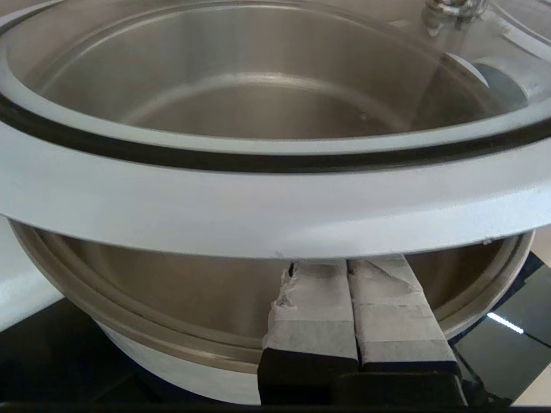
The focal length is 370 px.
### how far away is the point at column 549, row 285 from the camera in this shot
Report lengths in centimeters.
Approx. 30.7 centimeters

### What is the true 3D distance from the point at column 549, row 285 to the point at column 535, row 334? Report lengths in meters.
Approx. 0.055 meters

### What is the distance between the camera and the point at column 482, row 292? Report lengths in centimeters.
Approx. 16.7 centimeters

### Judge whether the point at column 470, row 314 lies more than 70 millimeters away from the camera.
Yes

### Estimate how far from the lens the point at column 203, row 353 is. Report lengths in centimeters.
Approx. 13.1 centimeters

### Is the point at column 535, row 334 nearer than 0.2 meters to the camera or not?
No

